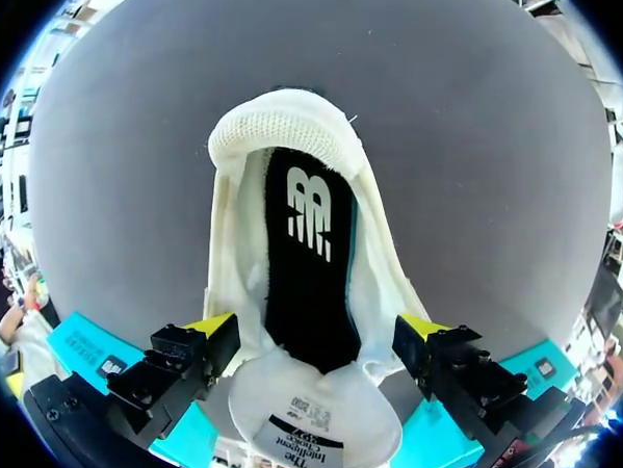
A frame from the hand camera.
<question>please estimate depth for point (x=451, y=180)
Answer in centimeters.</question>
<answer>16.3 centimeters</answer>
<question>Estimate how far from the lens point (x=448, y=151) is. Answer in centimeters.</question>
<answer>15.6 centimeters</answer>
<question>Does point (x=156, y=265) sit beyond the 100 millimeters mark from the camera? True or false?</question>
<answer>True</answer>
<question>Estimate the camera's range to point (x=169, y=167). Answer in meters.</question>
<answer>0.172 meters</answer>
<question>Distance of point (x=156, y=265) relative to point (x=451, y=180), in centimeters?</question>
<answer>31.4 centimeters</answer>
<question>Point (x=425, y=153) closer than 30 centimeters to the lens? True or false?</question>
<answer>True</answer>
